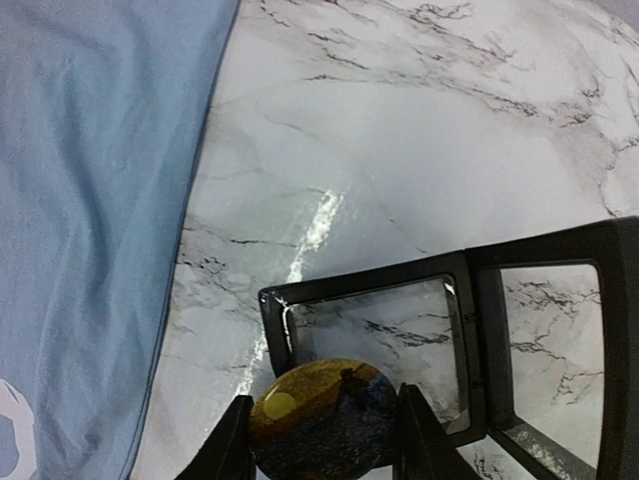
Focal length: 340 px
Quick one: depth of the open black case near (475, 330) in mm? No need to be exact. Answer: 103 mm
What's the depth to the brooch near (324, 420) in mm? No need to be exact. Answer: 76 mm
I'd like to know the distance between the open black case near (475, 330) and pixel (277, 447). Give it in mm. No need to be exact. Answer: 72 mm
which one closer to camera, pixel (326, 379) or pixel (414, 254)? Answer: Pixel (326, 379)
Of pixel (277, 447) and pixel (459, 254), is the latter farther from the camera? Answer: Yes
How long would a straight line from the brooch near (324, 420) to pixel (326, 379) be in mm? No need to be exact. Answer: 11 mm
